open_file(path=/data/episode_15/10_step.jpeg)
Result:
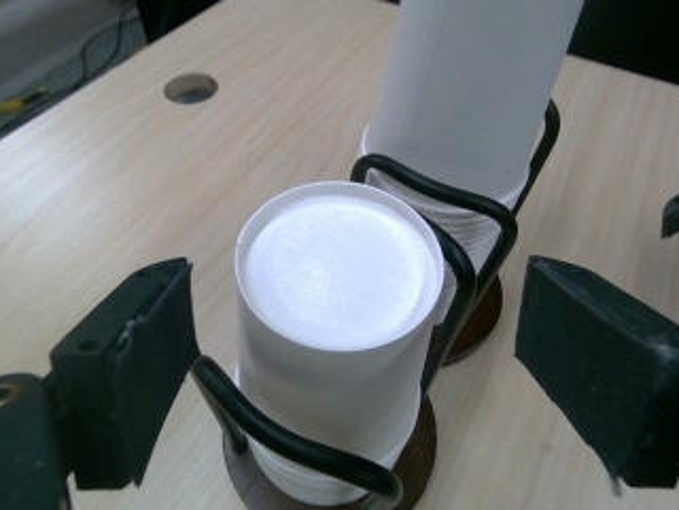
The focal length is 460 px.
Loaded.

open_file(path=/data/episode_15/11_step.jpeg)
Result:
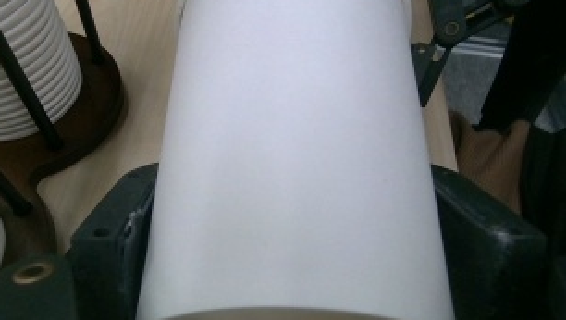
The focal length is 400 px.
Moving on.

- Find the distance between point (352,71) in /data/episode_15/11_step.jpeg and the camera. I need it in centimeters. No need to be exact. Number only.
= 8
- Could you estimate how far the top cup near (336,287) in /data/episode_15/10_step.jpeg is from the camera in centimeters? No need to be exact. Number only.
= 11
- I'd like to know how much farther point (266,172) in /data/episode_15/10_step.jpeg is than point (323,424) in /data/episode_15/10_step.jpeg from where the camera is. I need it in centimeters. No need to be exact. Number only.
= 22
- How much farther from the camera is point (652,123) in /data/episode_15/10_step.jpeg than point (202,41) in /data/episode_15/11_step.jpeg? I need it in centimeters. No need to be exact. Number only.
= 33
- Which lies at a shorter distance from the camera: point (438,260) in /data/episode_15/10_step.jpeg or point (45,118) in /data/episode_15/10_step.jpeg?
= point (438,260) in /data/episode_15/10_step.jpeg
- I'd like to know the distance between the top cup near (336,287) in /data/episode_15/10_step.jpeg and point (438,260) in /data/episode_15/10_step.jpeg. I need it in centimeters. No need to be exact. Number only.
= 3
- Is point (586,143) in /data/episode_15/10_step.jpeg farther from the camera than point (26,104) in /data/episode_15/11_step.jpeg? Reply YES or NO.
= YES
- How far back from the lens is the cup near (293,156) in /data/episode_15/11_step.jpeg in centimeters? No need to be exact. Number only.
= 7
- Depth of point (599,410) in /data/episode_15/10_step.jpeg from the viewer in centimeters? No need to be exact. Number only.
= 8
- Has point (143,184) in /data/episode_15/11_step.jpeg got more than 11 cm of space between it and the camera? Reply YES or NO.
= NO
